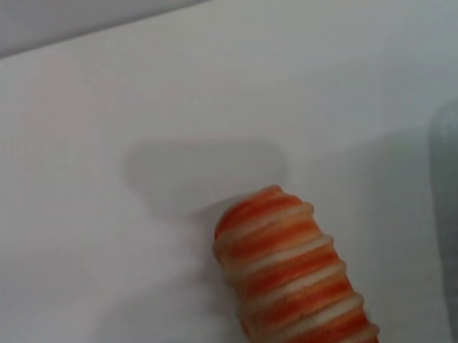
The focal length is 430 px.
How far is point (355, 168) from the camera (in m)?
0.279
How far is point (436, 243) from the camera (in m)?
0.261
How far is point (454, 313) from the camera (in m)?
0.247
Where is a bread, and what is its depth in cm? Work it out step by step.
Pixel: (293, 271)
Opposite edges: (238, 308), (339, 256)
Apparent size = sqrt((339 - 238)**2 + (308 - 256)**2) = 114 px
True size ~ 5.8 cm
Distance = focal length * true size / apparent size = 430 * 5.8 / 114 = 21.9 cm
